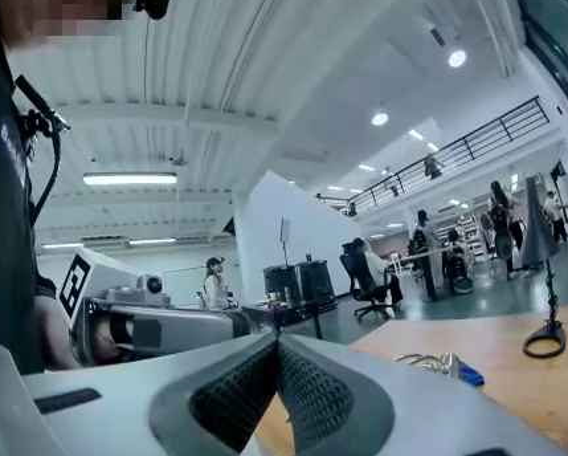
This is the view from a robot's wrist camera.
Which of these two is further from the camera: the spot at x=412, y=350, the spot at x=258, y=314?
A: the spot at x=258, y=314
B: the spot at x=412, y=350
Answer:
A
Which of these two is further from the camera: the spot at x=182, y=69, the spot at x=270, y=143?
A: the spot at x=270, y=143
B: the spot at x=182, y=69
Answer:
A
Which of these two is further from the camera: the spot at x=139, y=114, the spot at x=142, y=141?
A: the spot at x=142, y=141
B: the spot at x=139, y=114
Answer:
A
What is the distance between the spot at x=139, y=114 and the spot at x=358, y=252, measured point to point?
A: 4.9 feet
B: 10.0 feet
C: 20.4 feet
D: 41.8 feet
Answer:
B
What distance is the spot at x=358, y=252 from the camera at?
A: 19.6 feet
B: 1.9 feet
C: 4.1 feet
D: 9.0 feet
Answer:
D
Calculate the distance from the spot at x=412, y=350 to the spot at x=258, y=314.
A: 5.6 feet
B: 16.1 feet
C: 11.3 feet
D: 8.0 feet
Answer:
A
